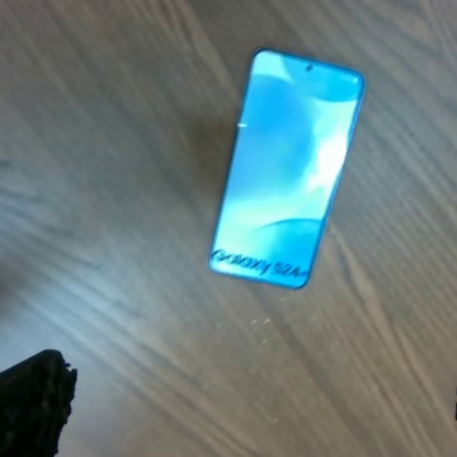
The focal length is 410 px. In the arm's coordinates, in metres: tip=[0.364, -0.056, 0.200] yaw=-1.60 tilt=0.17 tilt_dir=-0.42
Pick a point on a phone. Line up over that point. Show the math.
Phone: pixel (304, 93)
Where the gripper would land: (250, 191)
Gap right in the picture ≈ 0.035 m
Gap up in the picture ≈ 0.066 m
Picture right, in the arm's axes = (cos(yaw), sin(yaw)) = (cos(-1.60), sin(-1.60)) = (-0.029, -1.000)
Picture up, in the arm's axes = (-sin(yaw), cos(yaw)) = (1.000, -0.029)
Move = gap right × picture right + gap up × picture up = 0.035 × (-0.029, -1.000) + 0.066 × (1.000, -0.029) = (0.065, -0.037) m
Target = tip + move = (0.364, -0.056) + (0.065, -0.037) = (0.429, -0.093) m
Length of the move = √(0.065² + (-0.037)²) = 0.075 m
Lined up before the move (within 0.02 m)? 0.075 ≥ 0.02, so no
